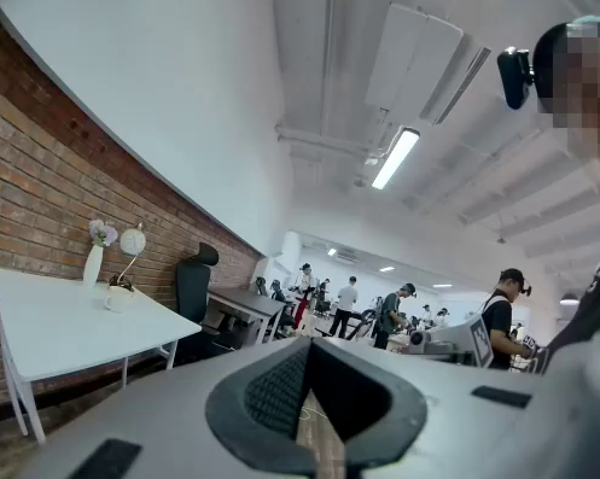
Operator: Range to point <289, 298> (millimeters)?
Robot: Looks like 3632 mm.
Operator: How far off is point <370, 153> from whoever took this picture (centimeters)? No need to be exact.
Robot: I'd say 201 cm.
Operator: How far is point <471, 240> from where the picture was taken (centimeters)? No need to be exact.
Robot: Approximately 339 cm.
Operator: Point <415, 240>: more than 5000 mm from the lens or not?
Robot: no
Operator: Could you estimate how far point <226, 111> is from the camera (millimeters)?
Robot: I'd estimate 1159 mm.
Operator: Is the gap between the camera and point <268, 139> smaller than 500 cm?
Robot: yes
